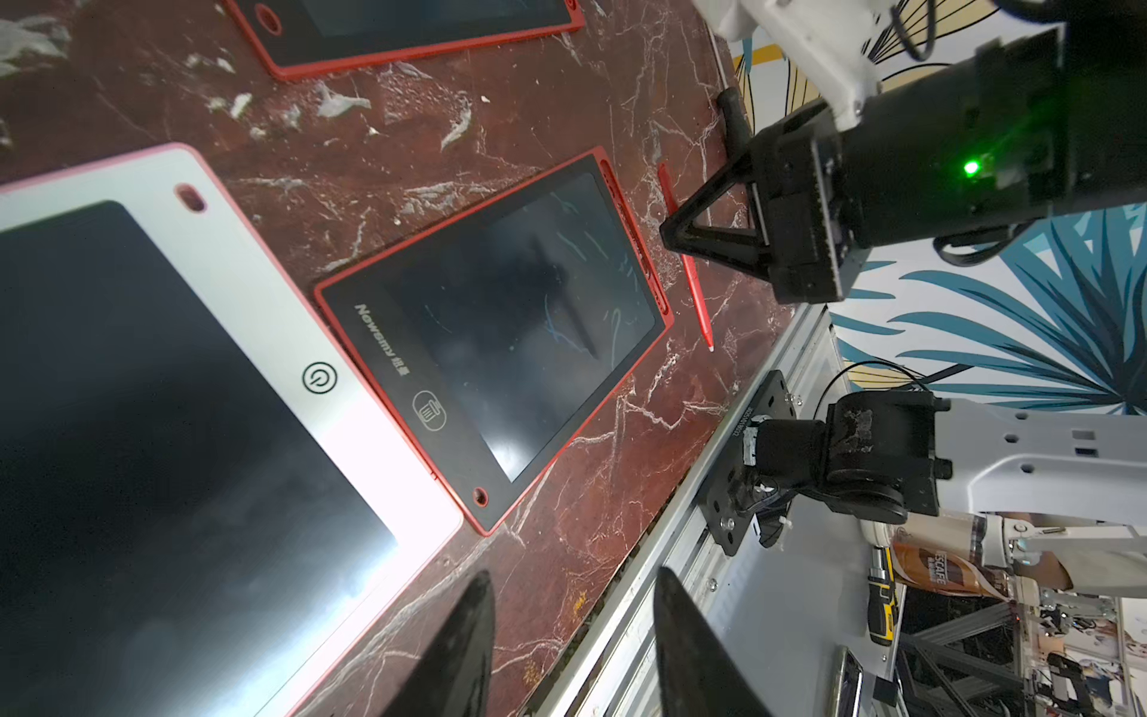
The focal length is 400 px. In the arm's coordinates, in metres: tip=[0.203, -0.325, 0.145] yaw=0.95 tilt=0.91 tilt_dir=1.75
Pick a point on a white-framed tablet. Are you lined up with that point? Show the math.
White-framed tablet: at (260, 297)
Spot straight below the gripper: (394, 503)
Gap right in the image ≈ -0.057 m
Gap up in the image ≈ 0.083 m
Image right, in the arm's axes = (cos(yaw), sin(yaw)) = (cos(0.95), sin(0.95)) = (0.582, 0.813)
Image up, in the arm's axes = (-sin(yaw), cos(yaw)) = (-0.813, 0.582)
Move = gap right × image right + gap up × image up = -0.057 × (0.582, 0.813) + 0.083 × (-0.813, 0.582) = (-0.101, 0.002) m
Goal = tip + move = (0.203, -0.325) + (-0.101, 0.002) = (0.102, -0.323) m
Distance to move = √((-0.101)² + 0.002²) = 0.101 m
Lined up (within 0.02 m)? 0.101 ≥ 0.02, so no
